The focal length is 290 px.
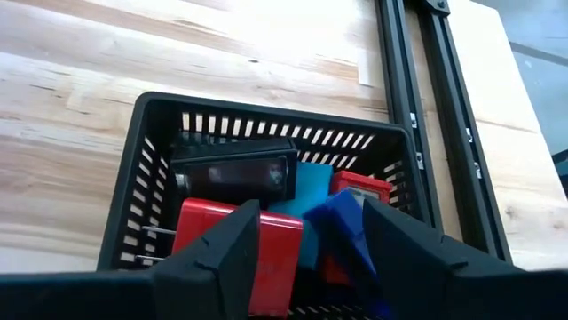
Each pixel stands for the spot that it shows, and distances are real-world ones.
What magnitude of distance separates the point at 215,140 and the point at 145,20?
13.9cm

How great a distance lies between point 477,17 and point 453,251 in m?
0.408

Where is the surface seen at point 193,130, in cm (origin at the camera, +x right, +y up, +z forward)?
(-5.4, 1.6, 16.0)

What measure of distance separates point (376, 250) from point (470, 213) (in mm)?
170

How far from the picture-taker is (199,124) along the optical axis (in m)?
0.162

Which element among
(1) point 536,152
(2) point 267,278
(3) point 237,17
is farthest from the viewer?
(1) point 536,152

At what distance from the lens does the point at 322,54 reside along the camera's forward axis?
0.880 ft

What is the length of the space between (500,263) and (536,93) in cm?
235.4

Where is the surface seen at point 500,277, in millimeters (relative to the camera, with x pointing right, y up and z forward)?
(35, -20, 47)

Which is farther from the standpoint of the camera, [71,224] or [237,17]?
[237,17]

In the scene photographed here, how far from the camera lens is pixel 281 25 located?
26.9 centimetres

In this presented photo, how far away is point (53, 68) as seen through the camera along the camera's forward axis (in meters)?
0.192

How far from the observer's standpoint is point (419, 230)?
7.9 cm

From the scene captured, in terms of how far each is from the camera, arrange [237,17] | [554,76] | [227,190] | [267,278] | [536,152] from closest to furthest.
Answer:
[267,278]
[227,190]
[237,17]
[536,152]
[554,76]

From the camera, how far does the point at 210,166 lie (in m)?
0.146

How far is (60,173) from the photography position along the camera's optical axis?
16.8 centimetres

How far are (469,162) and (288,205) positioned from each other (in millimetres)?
165

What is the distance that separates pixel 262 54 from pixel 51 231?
19.2 cm

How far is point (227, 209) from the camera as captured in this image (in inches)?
5.14

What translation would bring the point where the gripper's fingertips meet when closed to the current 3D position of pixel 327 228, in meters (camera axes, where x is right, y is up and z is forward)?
(0.008, -0.016, 0.035)

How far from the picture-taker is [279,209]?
0.158 m

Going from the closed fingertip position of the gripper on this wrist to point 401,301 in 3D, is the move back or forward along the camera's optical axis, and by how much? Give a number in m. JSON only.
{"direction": "back", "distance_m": 0.030}

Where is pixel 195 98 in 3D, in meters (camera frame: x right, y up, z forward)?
(-0.050, 0.032, 0.150)

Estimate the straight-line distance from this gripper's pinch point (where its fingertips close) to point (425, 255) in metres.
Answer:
0.047

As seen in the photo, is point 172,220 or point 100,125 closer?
point 172,220

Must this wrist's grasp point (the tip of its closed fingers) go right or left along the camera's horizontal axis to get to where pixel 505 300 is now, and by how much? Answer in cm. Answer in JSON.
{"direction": "right", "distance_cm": 2.5}
